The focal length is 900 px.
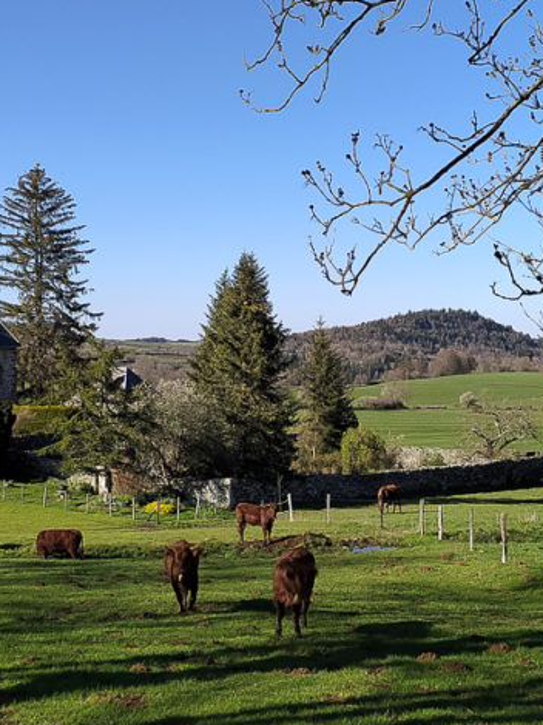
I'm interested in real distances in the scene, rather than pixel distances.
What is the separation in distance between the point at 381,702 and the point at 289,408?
1700 inches

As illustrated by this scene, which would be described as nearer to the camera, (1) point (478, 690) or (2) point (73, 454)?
(1) point (478, 690)

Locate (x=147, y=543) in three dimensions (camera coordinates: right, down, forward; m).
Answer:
(-4.11, 6.10, 30.47)

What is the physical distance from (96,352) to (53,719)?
39018 mm

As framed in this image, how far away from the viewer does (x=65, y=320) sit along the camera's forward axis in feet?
239

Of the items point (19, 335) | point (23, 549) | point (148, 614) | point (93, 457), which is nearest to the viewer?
point (148, 614)

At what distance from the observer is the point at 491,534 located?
31.6 metres

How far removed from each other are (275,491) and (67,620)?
32.8m

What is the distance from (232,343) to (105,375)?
12379 mm

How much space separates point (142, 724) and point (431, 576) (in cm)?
1245

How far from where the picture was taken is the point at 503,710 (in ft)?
36.0

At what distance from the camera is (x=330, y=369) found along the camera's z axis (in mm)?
67473

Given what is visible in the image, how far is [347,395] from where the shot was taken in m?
70.7

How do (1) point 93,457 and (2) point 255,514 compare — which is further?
(1) point 93,457

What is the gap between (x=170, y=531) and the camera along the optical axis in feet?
115

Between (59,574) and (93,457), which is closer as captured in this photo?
(59,574)

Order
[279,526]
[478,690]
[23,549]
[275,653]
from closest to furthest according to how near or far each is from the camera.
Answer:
[478,690], [275,653], [23,549], [279,526]

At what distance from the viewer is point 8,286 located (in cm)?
7258

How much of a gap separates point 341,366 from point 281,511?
24385 millimetres

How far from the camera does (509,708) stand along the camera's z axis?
11.0 metres

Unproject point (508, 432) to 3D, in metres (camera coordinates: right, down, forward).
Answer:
(1.68, 0.50, 6.24)

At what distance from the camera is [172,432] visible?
4961 centimetres

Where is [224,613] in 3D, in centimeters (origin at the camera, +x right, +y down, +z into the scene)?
(-87, 480, 1723)
